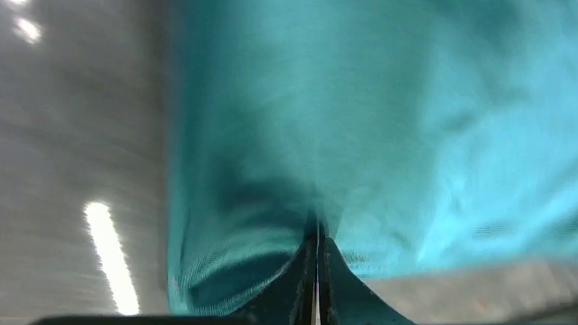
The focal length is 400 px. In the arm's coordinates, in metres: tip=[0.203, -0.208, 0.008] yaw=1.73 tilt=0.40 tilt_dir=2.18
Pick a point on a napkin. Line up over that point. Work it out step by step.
Napkin: pixel (397, 105)
Spot straight below the gripper: (309, 233)
Gap right in the picture: about 0.033 m
Gap up in the picture: about 0.047 m
Picture right, in the arm's axes = (cos(yaw), sin(yaw)) = (cos(1.73), sin(1.73)) = (-0.159, 0.987)
Picture up, in the arm's axes = (-sin(yaw), cos(yaw)) = (-0.987, -0.159)
Move = gap right * picture right + gap up * picture up = 0.033 * (-0.159, 0.987) + 0.047 * (-0.987, -0.159) = (-0.052, 0.025) m
Target = tip + move = (0.203, -0.208) + (-0.052, 0.025) = (0.151, -0.183) m
Length of the move = sqrt((-0.052)^2 + 0.025^2) = 0.058 m
Already lined up (within 0.02 m)? 0.058 >= 0.02, so no
